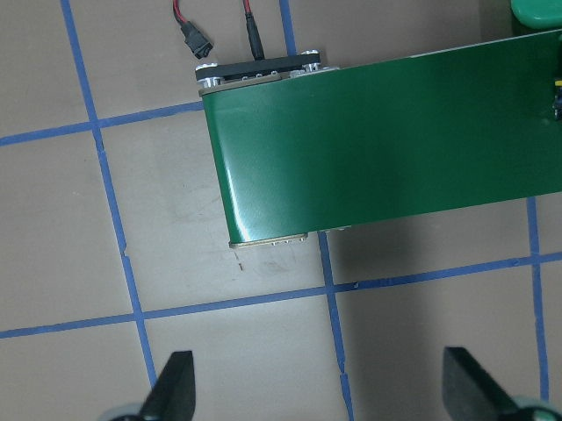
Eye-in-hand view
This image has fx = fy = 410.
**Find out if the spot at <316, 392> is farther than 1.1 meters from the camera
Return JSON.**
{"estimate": false}

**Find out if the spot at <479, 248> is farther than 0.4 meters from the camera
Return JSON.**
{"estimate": true}

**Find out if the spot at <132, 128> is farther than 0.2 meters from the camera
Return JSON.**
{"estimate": true}

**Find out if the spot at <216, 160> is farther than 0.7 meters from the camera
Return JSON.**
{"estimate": false}

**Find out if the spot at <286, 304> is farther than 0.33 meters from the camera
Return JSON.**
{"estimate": true}

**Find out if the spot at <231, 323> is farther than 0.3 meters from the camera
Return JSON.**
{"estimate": true}

